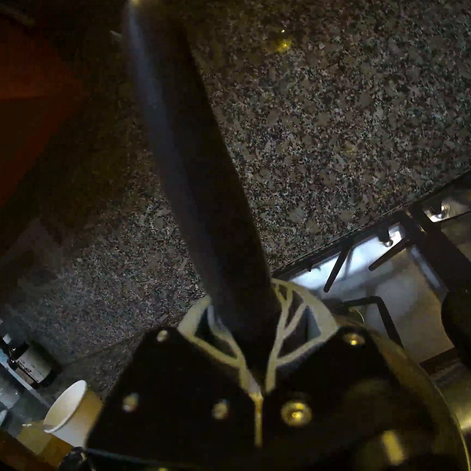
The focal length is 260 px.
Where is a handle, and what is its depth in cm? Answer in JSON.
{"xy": [199, 178], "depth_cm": 7.5}
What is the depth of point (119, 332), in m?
0.637
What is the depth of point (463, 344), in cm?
8.3
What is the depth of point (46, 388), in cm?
67.0
